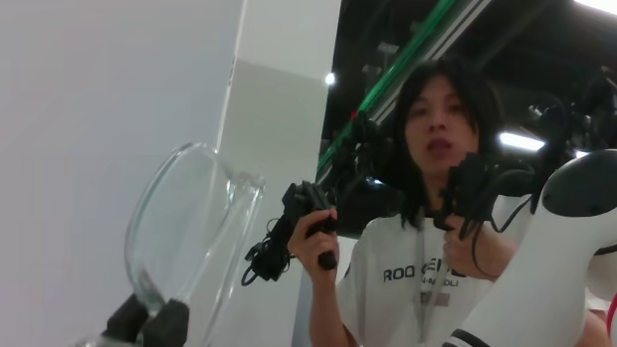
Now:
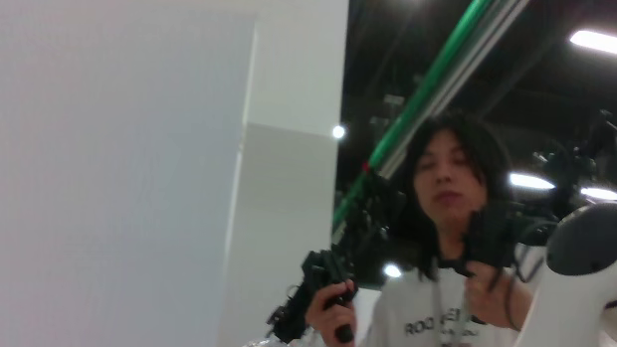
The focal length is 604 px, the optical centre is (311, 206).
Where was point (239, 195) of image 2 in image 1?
[225, 134]
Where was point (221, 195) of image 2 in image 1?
[207, 128]
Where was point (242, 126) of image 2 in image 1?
[233, 58]
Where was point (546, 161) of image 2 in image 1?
[542, 115]
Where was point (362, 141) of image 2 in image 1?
[352, 91]
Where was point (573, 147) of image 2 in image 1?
[570, 102]
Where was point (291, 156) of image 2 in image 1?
[280, 97]
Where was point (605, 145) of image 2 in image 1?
[602, 102]
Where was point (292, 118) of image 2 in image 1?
[283, 58]
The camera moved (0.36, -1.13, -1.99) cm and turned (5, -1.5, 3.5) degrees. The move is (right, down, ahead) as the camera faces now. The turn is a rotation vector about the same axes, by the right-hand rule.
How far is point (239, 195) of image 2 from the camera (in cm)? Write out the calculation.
Same point in image 1: (225, 134)
Lens distortion: small
With the camera's turn undone = (225, 134) rotated by (-5, 1.5, -3.5) degrees = (239, 192)
Shift in y = 192 − 195 = -3 px, too small to triangulate
Depth by eye ≈ 194.6 cm
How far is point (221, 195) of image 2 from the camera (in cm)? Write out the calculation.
Same point in image 1: (207, 128)
Lens distortion: small
With the camera's turn undone = (207, 128) rotated by (-5, 1.5, -3.5) degrees = (221, 187)
Shift in y = 187 − 195 = -8 px, too small to triangulate
Depth by eye ≈ 86.4 cm
